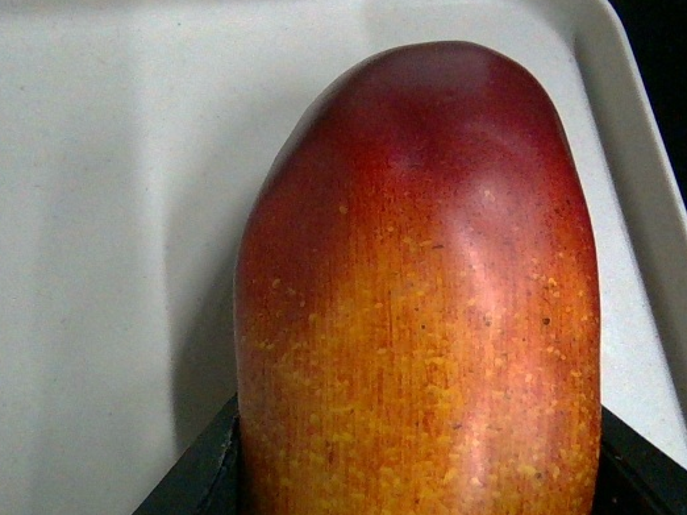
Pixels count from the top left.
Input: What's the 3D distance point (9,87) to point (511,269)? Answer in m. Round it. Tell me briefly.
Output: About 0.13 m, straight-line.
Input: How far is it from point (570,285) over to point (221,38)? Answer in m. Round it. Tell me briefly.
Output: Roughly 0.11 m in a straight line.
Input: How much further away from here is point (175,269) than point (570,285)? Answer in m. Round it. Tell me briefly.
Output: 0.05 m more distance.
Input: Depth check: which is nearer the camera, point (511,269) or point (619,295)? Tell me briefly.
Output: I'd say point (511,269).
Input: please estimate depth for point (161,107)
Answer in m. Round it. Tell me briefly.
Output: Approximately 0.14 m.
